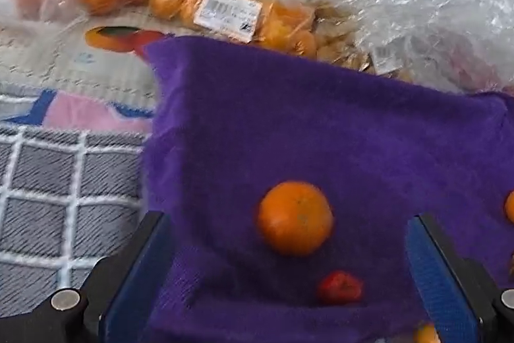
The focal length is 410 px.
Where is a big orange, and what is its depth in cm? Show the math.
Pixel: (295, 219)
Opposite edges: (268, 191), (321, 244)
Apparent size = sqrt((321 - 268)^2 + (244 - 191)^2) = 75 px
Real size ≈ 4.1 cm
Distance = focal length * real size / apparent size = 410 * 4.1 / 75 = 22.4 cm
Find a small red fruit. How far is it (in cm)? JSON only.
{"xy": [339, 287], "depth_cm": 19.8}
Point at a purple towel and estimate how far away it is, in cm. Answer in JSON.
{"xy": [244, 121], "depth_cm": 28.4}
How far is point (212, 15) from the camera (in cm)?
35.6
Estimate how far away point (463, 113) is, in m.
0.38
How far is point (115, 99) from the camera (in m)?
0.27
